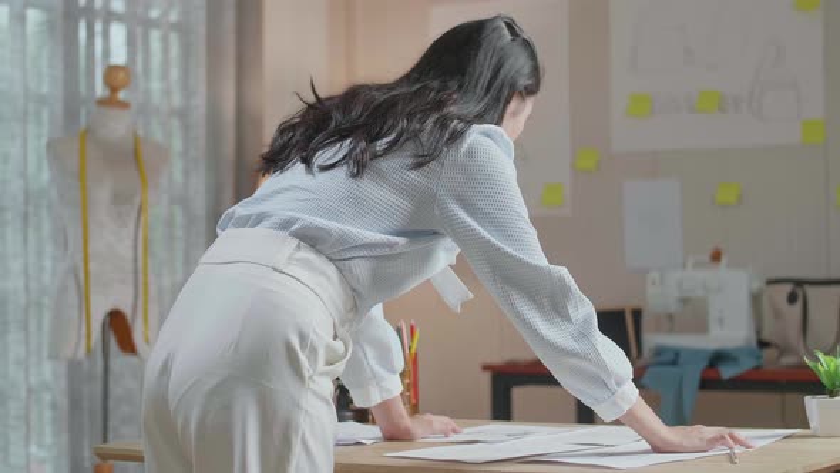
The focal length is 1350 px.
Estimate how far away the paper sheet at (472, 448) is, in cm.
196.2
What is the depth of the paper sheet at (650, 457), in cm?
186.4
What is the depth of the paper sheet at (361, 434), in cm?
227.7
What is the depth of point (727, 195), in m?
4.969
